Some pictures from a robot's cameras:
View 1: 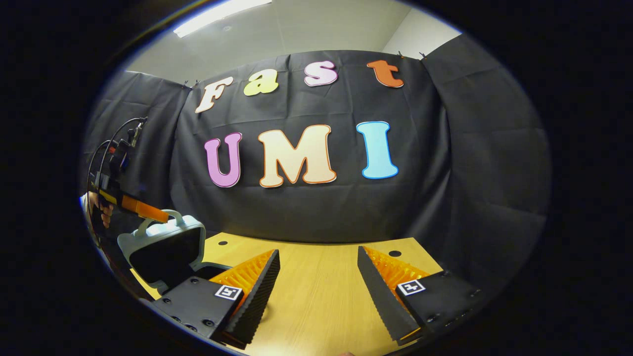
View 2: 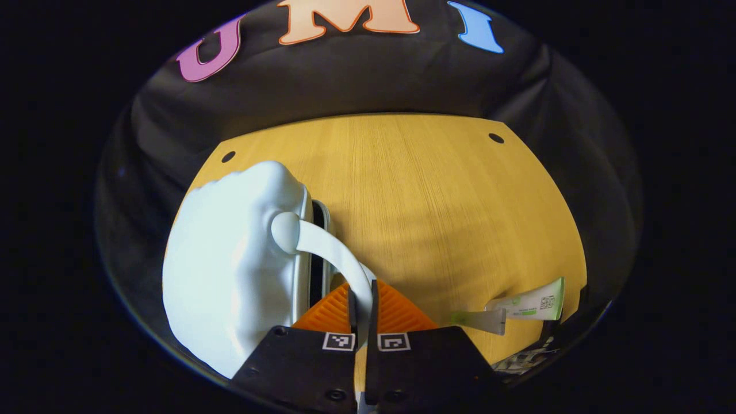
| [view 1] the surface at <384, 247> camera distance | 0.618 meters |
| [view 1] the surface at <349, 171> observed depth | 0.690 meters |
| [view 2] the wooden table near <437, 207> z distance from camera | 0.316 meters |
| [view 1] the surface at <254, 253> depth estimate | 0.622 meters |
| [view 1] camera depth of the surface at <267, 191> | 0.732 meters |
